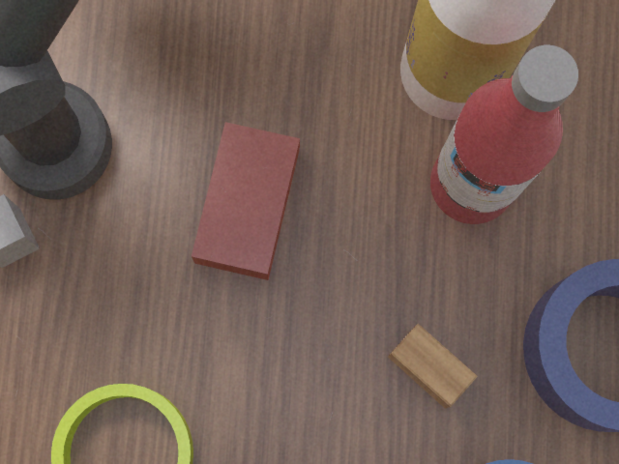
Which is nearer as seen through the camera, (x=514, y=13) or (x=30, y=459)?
(x=514, y=13)

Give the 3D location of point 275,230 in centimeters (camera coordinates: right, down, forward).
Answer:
(-2.3, -0.1, 73.9)

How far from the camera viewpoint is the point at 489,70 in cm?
68.4

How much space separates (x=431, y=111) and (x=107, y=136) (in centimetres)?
22.9

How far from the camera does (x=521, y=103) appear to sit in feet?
1.853

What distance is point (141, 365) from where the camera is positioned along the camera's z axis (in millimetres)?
748

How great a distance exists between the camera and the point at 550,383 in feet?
2.308

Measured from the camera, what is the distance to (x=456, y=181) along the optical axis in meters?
0.697

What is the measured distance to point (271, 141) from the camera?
0.751 meters

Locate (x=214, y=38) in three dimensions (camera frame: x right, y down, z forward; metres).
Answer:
(-0.070, -0.142, 0.796)

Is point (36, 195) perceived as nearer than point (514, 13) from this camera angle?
No

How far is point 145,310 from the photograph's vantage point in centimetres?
75.6

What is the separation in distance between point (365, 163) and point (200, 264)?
137 mm

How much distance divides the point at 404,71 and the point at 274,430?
26.7 centimetres

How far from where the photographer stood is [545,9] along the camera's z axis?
612 mm

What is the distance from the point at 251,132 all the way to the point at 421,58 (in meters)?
0.127

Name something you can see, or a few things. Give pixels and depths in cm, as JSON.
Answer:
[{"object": "bottle", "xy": [504, 137], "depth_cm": 60.9}, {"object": "block", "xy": [246, 201], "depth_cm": 74.3}]
